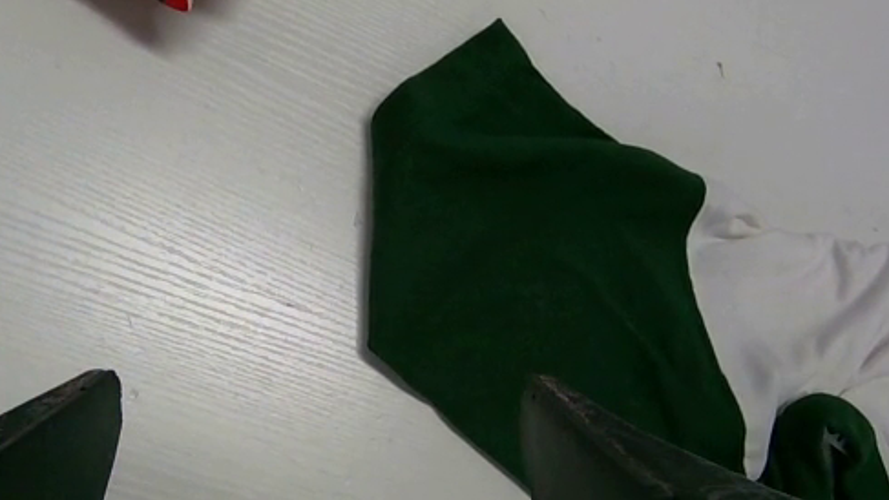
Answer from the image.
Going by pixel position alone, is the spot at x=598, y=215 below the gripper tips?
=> no
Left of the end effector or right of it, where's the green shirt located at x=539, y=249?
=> right
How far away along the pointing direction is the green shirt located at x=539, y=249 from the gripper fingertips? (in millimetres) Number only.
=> 168
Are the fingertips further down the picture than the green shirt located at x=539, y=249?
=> yes
